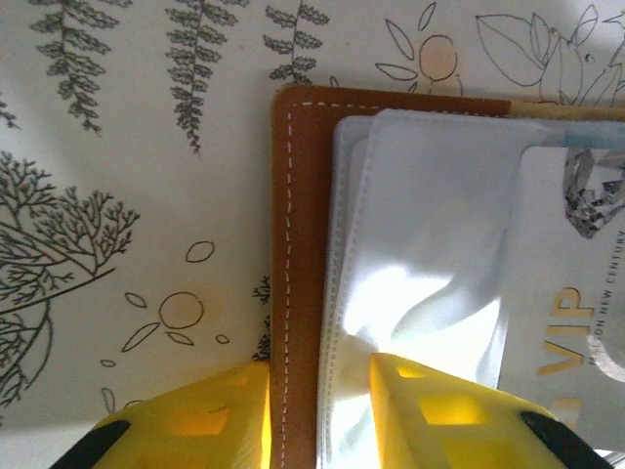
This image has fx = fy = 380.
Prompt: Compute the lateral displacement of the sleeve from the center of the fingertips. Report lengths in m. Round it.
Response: Right by 0.07 m

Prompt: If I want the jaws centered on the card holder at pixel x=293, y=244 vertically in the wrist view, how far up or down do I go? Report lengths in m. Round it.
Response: Up by 0.03 m

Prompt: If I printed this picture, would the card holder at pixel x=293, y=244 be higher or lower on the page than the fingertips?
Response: Higher

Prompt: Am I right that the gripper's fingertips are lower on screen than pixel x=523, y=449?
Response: No

